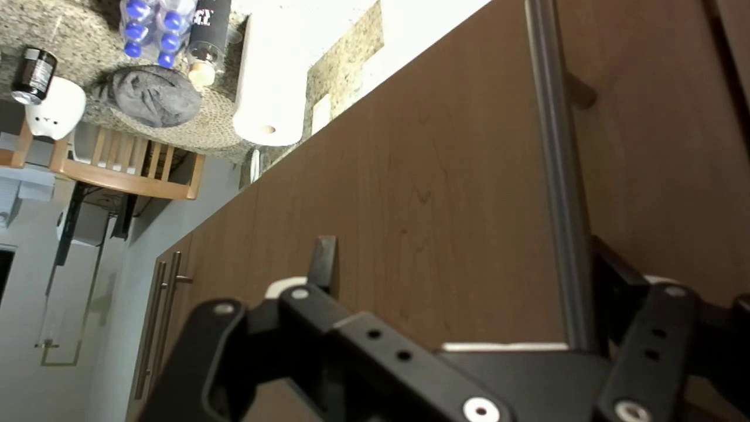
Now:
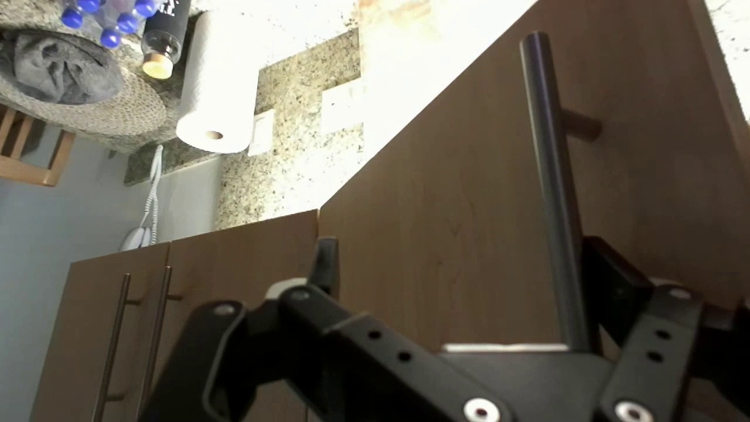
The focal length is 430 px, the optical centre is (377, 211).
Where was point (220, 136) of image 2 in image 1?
[273, 129]
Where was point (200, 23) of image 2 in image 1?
[247, 27]
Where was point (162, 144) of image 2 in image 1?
[258, 149]
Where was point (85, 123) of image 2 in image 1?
[197, 141]
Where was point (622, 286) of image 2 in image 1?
on the gripper
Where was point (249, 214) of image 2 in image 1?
hidden
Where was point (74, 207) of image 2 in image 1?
hidden
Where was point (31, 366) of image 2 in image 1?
hidden
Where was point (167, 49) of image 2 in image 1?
[208, 57]
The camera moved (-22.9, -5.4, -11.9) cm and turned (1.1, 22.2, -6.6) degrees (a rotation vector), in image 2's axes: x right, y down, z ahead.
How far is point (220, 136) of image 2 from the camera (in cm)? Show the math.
Match in image 1: (273, 129)
Lens distortion: small
Corrected for the turn = (273, 129) rotated by (-1.1, -22.2, 6.6) degrees = (81, 98)
Shift in x = 81 − 220 = -139 px
Pixels from centre = 81 − 377 = -296 px
Depth = (focal length × move right − pixels from centre × move ahead) / shift = (430 × (-22.9) − (-296) × (-11.9)) / (-139) = (-9847 − 3522.4) / (-139) = -13369.4 / (-139) = 96.2 cm
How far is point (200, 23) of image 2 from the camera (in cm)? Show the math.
Match in image 1: (247, 27)
Lens distortion: small
Corrected for the turn = (247, 27) rotated by (-1.1, -22.2, 6.6) degrees = (61, -29)
Shift in x = 61 − 200 = -139 px
Pixels from centre = 61 − 377 = -316 px
Depth = (focal length × move right − pixels from centre × move ahead) / shift = (430 × (-22.9) − (-316) × (-11.9)) / (-139) = (-9847 − 3760.4) / (-139) = -13607.4 / (-139) = 97.9 cm
